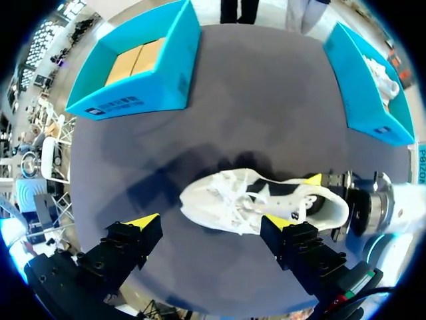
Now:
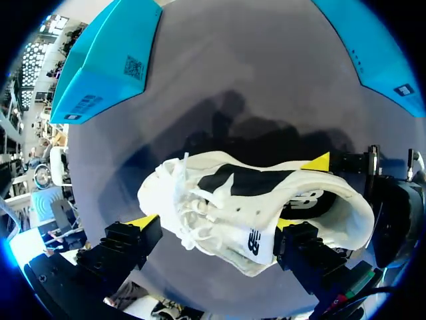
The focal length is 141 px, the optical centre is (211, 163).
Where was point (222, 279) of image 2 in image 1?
[233, 274]
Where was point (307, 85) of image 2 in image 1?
[310, 128]
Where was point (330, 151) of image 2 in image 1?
[320, 172]
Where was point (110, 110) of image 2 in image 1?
[142, 115]
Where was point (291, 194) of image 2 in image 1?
[303, 194]
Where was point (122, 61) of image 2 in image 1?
[177, 76]
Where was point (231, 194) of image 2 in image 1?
[270, 195]
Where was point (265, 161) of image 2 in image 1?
[277, 178]
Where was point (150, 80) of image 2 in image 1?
[192, 99]
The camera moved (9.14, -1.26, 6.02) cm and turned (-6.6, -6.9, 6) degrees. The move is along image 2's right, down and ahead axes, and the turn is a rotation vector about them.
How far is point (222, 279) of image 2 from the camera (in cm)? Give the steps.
Same point in image 1: (233, 274)
Lens distortion: too large to triangulate
Estimated depth ≈ 22.5 cm
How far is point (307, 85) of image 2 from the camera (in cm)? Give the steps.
Same point in image 1: (310, 128)
Lens distortion: too large to triangulate
Estimated depth ≈ 14.6 cm
